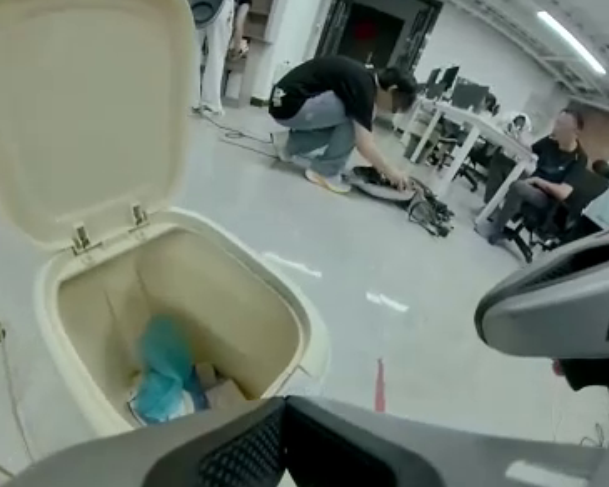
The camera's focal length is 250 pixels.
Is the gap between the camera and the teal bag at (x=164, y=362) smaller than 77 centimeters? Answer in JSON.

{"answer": true}

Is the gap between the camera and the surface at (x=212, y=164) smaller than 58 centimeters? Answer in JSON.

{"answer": false}

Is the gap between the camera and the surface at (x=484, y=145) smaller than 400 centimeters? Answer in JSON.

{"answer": true}

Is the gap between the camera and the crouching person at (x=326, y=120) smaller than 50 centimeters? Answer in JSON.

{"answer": false}

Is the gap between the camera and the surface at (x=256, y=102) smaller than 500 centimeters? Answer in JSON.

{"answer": true}

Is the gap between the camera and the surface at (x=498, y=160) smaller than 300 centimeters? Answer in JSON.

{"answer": true}

